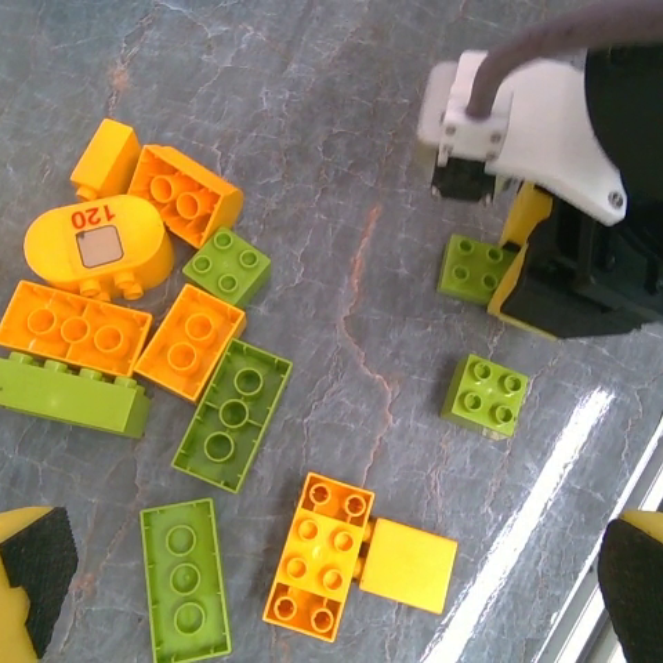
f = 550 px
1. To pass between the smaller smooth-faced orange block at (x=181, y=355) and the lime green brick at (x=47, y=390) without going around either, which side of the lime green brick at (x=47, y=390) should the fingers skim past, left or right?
right
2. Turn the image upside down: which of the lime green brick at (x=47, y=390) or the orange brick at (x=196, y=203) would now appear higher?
the lime green brick
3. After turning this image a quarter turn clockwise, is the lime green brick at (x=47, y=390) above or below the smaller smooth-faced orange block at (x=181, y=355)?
above
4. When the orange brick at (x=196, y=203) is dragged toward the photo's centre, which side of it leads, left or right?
right
